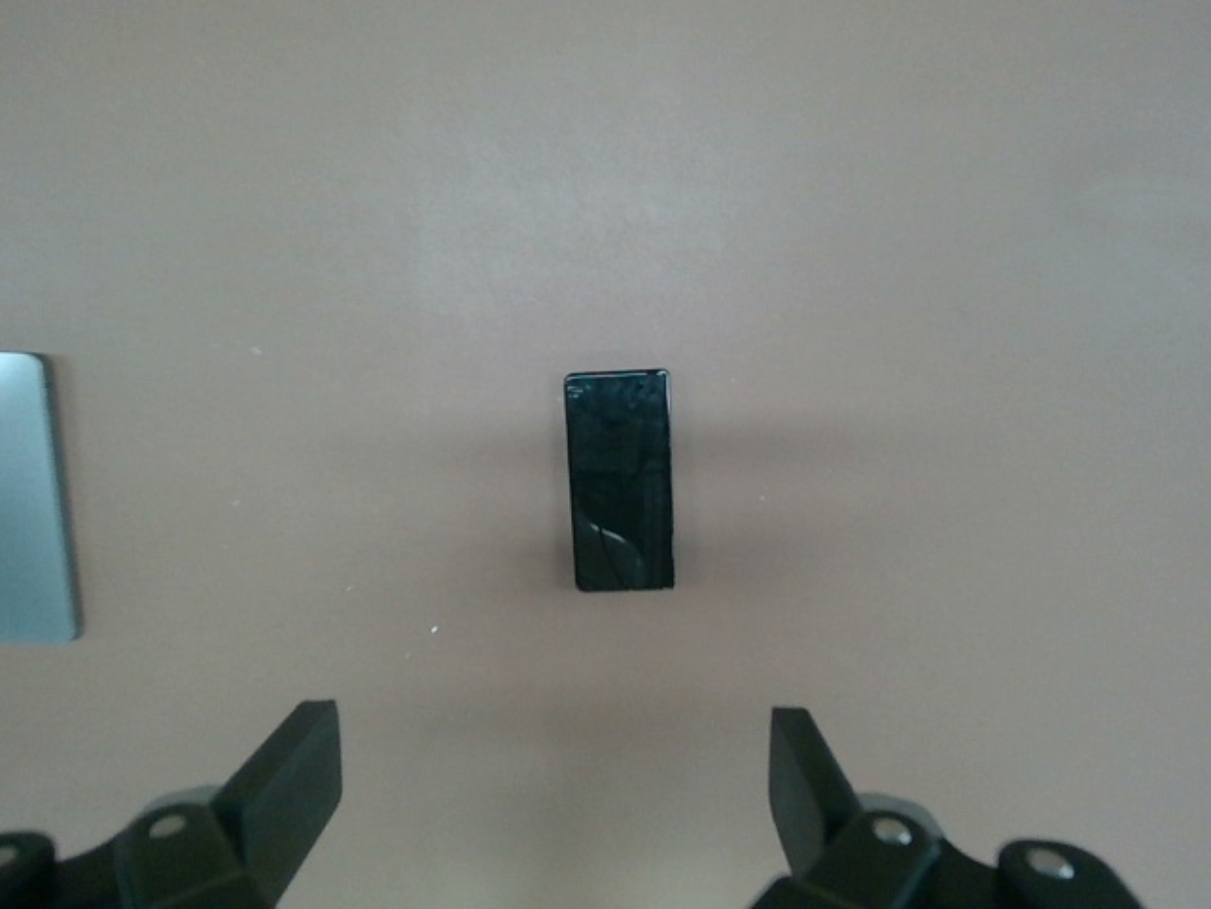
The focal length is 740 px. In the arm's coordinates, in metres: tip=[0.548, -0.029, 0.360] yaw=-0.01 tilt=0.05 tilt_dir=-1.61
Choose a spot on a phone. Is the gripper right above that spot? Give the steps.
Phone: at (619, 445)
Spot straight below the gripper: (590, 461)
Gap right in the image ≈ 0.021 m
Gap up in the image ≈ 0.010 m
Image right, in the arm's axes = (cos(yaw), sin(yaw)) = (cos(-0.01), sin(-0.01)) = (1.000, -0.010)
Image up, in the arm's axes = (-sin(yaw), cos(yaw)) = (0.010, 1.000)
Move = gap right × image right + gap up × image up = 0.021 × (1.000, -0.010) + 0.010 × (0.010, 1.000) = (0.021, 0.010) m
Goal = tip + move = (0.548, -0.029) + (0.021, 0.010) = (0.569, -0.019) m
Distance to move = √(0.021² + 0.010²) = 0.023 m
Lined up (within 0.02 m)? 0.023 ≥ 0.02, so no
